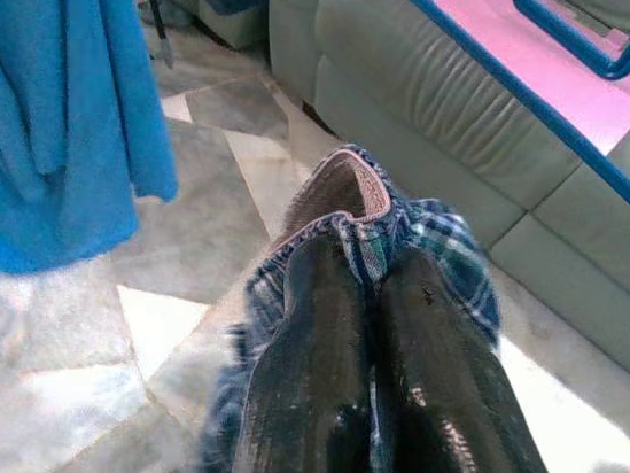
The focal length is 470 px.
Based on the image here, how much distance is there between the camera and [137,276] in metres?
0.86

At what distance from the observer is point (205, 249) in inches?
36.13

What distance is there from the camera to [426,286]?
0.239 feet

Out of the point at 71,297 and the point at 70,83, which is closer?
the point at 70,83

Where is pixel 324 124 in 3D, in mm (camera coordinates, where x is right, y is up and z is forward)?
(24, 281, 1179)

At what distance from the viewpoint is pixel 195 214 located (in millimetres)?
959

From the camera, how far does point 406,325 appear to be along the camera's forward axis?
2.61 inches

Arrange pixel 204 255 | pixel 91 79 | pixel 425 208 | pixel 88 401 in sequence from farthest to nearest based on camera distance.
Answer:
pixel 204 255
pixel 88 401
pixel 91 79
pixel 425 208

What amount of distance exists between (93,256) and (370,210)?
857 millimetres

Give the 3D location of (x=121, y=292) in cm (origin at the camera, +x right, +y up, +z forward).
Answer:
(-34.0, -9.8, 83.1)

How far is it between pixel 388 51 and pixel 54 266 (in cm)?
69.3

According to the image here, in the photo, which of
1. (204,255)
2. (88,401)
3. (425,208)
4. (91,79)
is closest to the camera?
(425,208)

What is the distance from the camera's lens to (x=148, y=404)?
73.2 cm

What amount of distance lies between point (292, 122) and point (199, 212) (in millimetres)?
374

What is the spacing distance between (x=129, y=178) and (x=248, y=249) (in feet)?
1.12

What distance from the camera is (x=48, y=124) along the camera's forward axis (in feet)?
1.73

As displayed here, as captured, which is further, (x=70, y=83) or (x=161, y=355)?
(x=161, y=355)

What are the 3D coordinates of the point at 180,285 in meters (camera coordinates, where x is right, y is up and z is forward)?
(-0.245, -0.089, 0.863)

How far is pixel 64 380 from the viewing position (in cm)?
72.9

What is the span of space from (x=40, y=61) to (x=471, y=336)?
0.54 metres

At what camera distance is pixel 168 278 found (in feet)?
2.84

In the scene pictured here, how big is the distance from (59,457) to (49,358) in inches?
6.01
